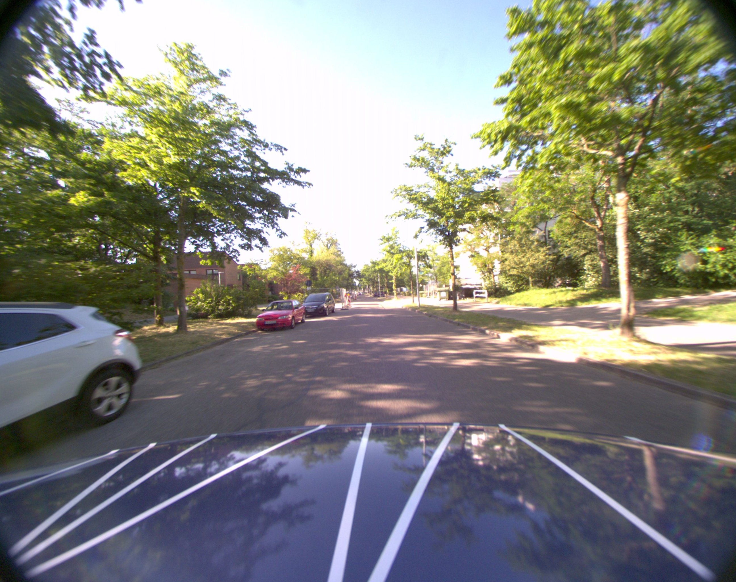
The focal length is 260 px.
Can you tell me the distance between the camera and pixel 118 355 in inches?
146

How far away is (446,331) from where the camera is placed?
34.4ft

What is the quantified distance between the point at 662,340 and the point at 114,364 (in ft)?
38.2

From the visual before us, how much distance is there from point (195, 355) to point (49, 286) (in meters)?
4.43

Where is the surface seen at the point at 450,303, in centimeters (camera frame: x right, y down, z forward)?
(779, 91, 2492)

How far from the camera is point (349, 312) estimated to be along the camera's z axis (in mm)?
20795

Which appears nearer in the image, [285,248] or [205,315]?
[205,315]

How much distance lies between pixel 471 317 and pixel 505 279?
14898 mm

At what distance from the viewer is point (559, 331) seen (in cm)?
883

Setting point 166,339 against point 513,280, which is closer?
point 166,339

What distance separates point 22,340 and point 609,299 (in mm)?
20675

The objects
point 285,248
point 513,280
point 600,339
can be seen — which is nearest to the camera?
point 600,339

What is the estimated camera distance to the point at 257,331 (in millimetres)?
11696

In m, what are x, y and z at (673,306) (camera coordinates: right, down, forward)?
(13.00, 0.55, 11.07)

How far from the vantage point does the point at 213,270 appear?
39486mm

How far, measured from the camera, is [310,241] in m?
49.7

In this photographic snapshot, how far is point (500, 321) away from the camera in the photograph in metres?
11.6

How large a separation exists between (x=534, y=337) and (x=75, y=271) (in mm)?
15485

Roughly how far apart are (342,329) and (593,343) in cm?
846

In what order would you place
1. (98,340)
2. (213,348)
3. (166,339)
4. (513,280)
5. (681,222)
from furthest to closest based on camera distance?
(513,280)
(681,222)
(166,339)
(213,348)
(98,340)

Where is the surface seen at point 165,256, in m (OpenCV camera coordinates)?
(-9.97, -1.84, 12.63)

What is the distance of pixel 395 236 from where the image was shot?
38399mm

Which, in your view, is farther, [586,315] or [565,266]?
[565,266]
